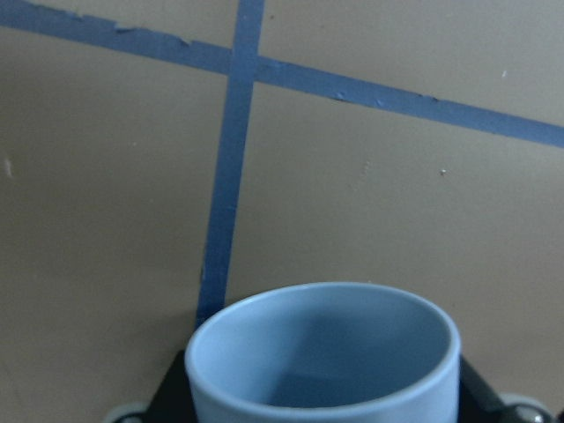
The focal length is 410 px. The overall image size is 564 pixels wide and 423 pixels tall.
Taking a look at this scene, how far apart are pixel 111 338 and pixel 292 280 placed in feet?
0.23

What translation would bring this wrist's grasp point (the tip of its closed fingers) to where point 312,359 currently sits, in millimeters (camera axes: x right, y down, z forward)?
(-1, 0, -1)

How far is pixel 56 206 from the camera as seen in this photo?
140 millimetres

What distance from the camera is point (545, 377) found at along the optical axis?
7.67 inches

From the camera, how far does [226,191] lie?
154mm

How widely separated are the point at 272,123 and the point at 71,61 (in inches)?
2.85

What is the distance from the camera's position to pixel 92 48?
14.0cm

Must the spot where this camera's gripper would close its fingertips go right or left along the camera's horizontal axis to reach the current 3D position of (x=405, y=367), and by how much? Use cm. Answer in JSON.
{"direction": "right", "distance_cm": 3.5}

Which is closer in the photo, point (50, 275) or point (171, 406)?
point (171, 406)

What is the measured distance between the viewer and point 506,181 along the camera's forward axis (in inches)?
7.27

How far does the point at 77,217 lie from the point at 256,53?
0.288 feet

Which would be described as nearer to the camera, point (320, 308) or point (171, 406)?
point (171, 406)

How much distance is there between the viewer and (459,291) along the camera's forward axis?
18.1 cm

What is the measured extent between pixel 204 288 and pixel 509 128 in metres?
0.15

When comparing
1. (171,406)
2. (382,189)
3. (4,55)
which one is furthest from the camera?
(382,189)

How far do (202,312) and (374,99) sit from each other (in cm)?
10.8

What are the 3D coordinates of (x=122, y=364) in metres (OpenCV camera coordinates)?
(-0.058, 0.055, 0.147)

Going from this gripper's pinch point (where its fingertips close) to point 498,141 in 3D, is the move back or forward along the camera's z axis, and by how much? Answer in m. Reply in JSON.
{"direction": "forward", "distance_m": 0.022}

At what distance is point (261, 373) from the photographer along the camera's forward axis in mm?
155

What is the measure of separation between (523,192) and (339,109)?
0.10 meters

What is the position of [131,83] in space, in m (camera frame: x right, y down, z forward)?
(-0.053, -0.046, 0.144)

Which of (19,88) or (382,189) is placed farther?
(382,189)

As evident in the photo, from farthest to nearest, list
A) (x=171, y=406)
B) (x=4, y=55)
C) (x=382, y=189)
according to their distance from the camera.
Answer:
(x=382, y=189) > (x=4, y=55) > (x=171, y=406)

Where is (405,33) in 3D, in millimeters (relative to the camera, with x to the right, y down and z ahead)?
(51, -75, 169)

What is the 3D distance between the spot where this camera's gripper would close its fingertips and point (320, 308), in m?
0.02

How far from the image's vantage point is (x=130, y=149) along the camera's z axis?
0.475 ft

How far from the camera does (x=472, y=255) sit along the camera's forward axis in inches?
7.16
